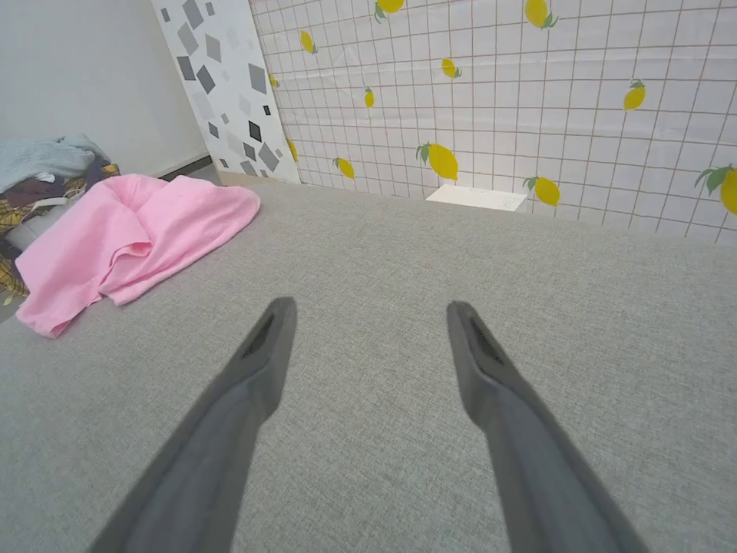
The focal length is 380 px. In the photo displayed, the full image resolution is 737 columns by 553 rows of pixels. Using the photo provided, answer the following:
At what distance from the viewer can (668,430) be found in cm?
18.6

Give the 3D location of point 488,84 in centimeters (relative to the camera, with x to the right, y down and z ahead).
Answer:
(25.0, -39.7, 78.7)

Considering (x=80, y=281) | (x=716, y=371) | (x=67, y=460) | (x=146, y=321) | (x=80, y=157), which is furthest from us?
(x=80, y=157)

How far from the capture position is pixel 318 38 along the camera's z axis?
0.954 meters

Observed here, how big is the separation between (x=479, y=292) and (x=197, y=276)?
27.4 centimetres

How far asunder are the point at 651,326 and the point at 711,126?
0.604 metres

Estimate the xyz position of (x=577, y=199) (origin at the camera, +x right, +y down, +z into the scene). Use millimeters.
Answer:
(442, -163, 809)

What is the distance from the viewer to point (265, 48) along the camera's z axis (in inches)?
42.51

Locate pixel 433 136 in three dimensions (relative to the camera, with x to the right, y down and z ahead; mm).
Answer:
(159, -341, 926)

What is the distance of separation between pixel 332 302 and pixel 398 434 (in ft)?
0.417

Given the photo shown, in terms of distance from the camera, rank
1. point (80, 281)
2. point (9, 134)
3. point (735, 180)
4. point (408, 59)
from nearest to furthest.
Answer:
point (80, 281), point (735, 180), point (408, 59), point (9, 134)

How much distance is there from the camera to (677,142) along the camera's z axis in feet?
2.146

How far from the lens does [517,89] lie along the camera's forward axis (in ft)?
2.490

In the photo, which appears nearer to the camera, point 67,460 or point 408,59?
point 67,460

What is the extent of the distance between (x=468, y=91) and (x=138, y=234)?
2.359 feet

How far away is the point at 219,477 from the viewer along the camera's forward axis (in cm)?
6.3

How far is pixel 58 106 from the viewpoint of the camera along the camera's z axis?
4.857ft

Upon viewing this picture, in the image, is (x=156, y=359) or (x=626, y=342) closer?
(x=626, y=342)

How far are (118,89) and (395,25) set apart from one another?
4.672 ft

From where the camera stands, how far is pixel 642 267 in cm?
28.8

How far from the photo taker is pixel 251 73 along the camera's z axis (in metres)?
1.168

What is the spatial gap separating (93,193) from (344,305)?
327 millimetres

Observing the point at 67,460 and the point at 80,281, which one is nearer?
the point at 67,460
